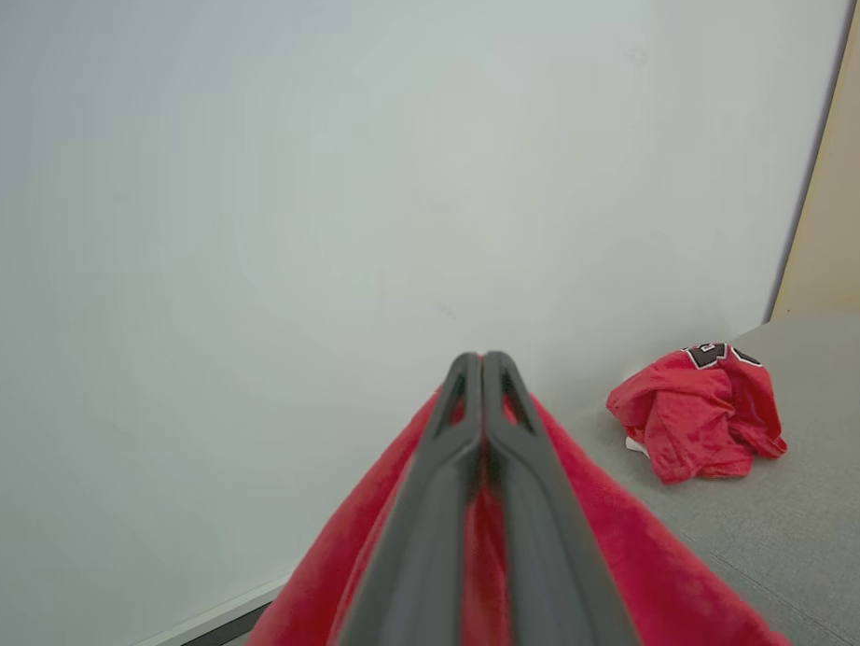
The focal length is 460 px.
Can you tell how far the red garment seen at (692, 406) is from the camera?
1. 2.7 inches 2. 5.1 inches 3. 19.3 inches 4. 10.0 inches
3.
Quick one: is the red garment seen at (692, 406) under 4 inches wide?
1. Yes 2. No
2.
